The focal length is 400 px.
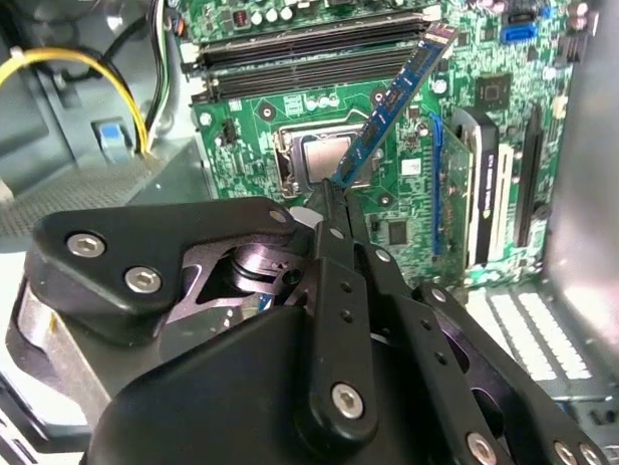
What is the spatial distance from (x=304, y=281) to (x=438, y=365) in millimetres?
38

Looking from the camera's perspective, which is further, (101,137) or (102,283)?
(101,137)

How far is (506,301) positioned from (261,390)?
0.297m

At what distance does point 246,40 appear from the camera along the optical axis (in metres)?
0.238

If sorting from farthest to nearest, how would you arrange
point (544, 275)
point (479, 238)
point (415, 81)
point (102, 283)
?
point (544, 275) > point (479, 238) > point (415, 81) > point (102, 283)

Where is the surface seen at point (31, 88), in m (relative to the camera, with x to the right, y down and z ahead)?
(-0.192, -0.099, 0.268)

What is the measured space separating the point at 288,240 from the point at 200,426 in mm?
70

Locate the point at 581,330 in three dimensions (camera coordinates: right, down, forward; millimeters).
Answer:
(187, 68, 273)

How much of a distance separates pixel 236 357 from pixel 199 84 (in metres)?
0.227

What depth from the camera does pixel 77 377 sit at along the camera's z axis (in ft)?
0.229

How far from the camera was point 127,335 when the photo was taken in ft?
0.233

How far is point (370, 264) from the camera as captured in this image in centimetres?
12.4

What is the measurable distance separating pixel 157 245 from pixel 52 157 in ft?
0.847

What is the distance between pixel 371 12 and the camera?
23.5 cm

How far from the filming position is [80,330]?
0.070m

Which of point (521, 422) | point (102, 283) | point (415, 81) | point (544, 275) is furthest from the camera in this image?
point (544, 275)

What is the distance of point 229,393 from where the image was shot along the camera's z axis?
0.065m

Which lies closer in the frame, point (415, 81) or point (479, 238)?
point (415, 81)

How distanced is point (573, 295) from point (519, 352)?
0.193ft

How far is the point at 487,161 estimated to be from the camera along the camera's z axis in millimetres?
206

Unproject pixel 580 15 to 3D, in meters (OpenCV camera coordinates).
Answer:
(0.152, -0.122, 0.223)

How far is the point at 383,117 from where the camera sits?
176 millimetres
